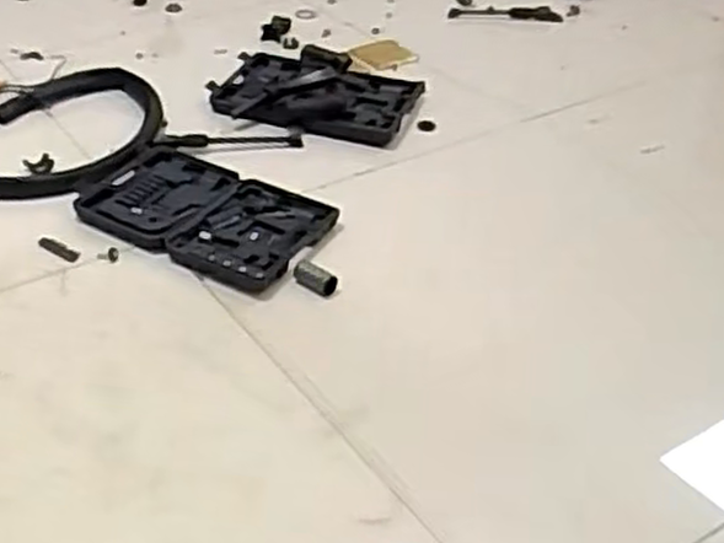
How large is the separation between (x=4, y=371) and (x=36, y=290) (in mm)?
173

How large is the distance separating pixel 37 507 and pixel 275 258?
505 mm

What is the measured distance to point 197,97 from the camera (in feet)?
5.957

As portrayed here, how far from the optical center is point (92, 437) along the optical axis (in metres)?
1.093

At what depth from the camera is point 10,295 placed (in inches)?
49.23

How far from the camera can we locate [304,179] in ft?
5.214

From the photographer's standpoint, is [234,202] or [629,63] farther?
[629,63]

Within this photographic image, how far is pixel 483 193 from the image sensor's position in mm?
1604

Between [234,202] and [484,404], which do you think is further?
[234,202]

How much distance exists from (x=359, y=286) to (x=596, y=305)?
0.341 metres

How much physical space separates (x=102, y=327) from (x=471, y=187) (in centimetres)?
70.1

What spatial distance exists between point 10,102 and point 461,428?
1.074m

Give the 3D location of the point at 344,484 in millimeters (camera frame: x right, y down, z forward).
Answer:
(-24, 240, 1062)

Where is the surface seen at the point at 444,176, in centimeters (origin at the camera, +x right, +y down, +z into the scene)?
(13.7, -16.9, 162.9)

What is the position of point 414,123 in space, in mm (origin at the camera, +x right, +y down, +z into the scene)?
(93, -279, 1735)

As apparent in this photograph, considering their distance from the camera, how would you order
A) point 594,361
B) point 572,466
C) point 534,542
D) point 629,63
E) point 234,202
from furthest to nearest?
point 629,63
point 234,202
point 594,361
point 572,466
point 534,542

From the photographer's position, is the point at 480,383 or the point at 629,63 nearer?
the point at 480,383

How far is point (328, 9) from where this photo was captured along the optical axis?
7.048ft

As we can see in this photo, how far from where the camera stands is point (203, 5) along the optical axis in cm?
214.3

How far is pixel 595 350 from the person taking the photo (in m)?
1.322

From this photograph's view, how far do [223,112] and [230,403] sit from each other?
757 millimetres

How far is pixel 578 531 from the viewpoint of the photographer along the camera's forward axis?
1.059 metres

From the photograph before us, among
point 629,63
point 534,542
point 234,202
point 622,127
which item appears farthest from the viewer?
point 629,63
